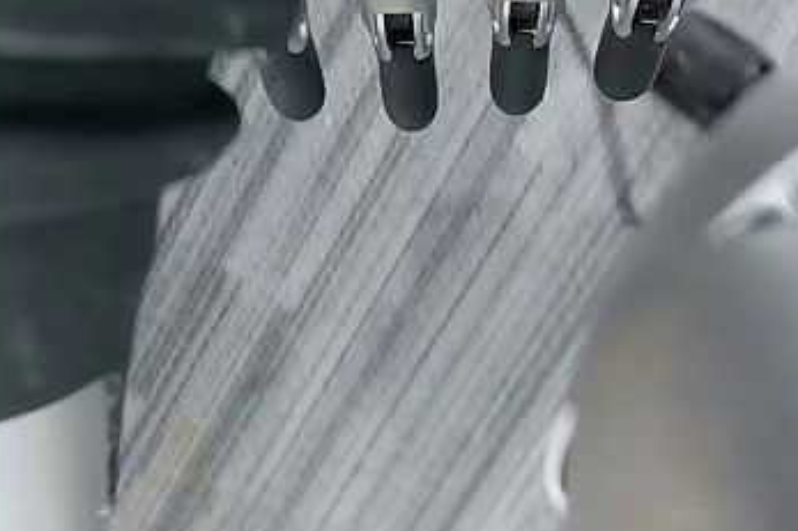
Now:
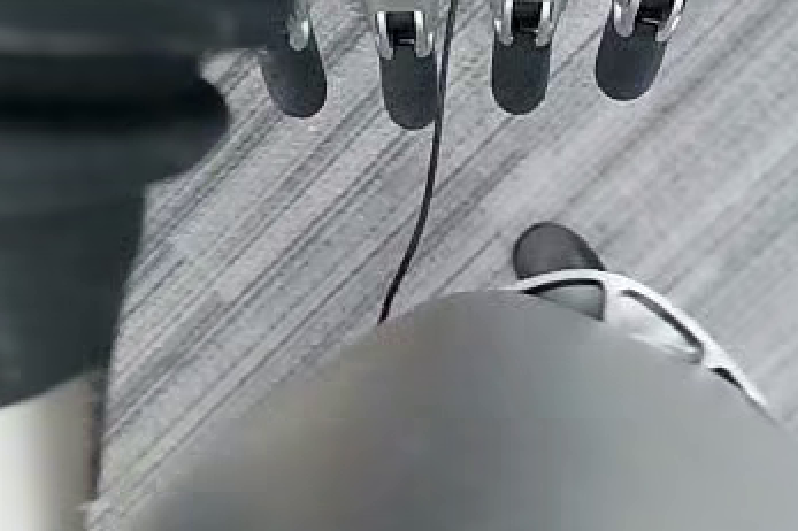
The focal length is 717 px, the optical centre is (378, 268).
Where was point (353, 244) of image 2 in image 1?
[396, 222]
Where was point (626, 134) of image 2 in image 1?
hidden
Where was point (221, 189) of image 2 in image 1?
[257, 204]
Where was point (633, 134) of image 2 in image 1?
hidden
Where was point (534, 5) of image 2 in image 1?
on the gripper
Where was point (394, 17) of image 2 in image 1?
on the gripper
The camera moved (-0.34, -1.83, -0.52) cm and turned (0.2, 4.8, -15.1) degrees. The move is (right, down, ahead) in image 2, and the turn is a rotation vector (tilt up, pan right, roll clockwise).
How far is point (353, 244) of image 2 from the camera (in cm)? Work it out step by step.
Same point in image 1: (396, 222)
Lens distortion: small
With the camera's turn undone = (396, 222) rotated by (-0.2, -4.8, 15.1) degrees = (348, 223)
Parallax in y = 223 - 244 = -21 px
Pixels from centre = 223 - 268 = -45 px
Depth = (focal length * move down - pixels from centre * move ahead) / parallax = (717 * (-1.83) - (-45) * (-0.52)) / (-21) = (-1312.11 - 23.4) / (-21) = -1335.51 / (-21) = 63.6 cm
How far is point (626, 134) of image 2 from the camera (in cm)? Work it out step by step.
Same point in image 1: hidden, so can't triangulate
Depth by eye ≈ 61.2 cm
